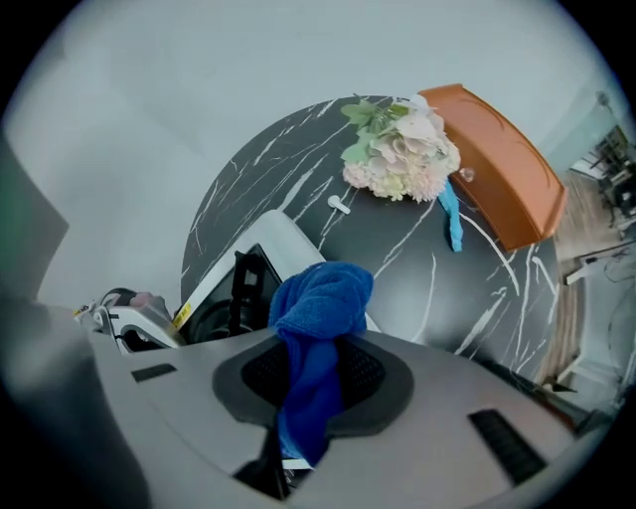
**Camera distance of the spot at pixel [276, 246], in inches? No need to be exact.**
Looking through the camera, the spot at pixel [276, 246] is about 5 inches away.

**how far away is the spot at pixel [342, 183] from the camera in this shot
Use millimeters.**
The depth of the spot at pixel [342, 183] is 220 millimeters.

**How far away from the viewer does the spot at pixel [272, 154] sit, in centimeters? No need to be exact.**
Along the camera's viewing axis, the spot at pixel [272, 154] is 28 centimeters out.

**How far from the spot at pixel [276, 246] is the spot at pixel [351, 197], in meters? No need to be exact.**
The 3D distance between the spot at pixel [351, 197] and the spot at pixel [276, 246] comes to 0.14 meters.

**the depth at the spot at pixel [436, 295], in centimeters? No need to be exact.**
The z-distance from the camera to the spot at pixel [436, 295] is 15 centimeters.

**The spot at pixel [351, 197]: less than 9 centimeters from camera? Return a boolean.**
false

